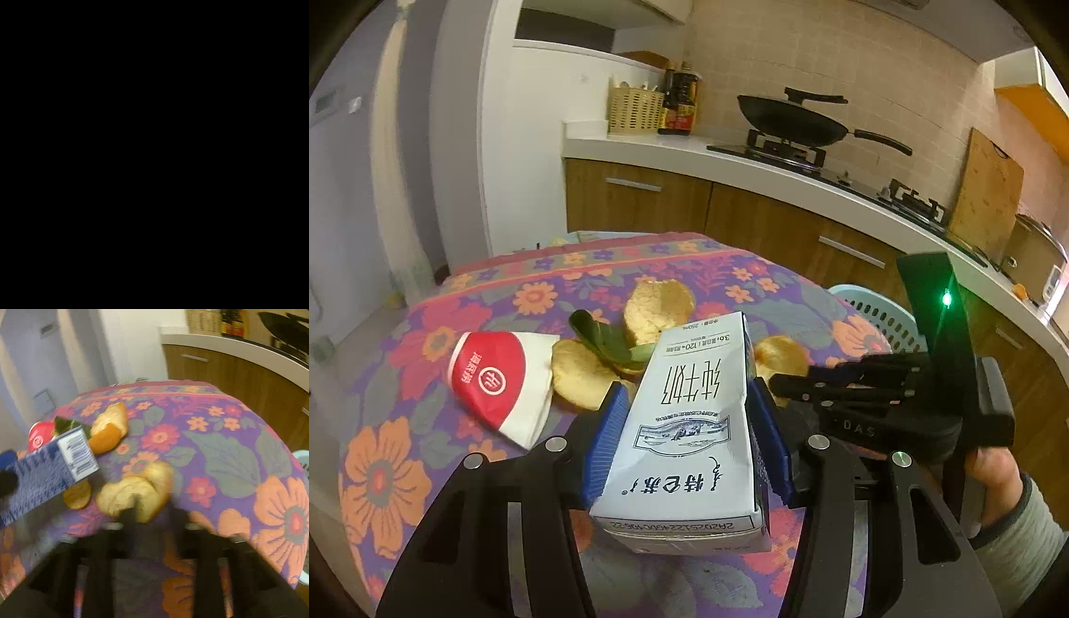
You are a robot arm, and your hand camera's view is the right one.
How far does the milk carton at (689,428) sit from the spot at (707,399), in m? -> 0.017 meters
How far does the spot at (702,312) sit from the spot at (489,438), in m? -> 0.224 meters
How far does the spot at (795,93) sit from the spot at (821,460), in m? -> 0.858 meters
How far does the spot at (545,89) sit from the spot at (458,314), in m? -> 0.553 meters
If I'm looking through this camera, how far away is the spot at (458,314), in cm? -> 23.7 centimeters
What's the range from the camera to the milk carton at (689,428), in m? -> 0.099 meters
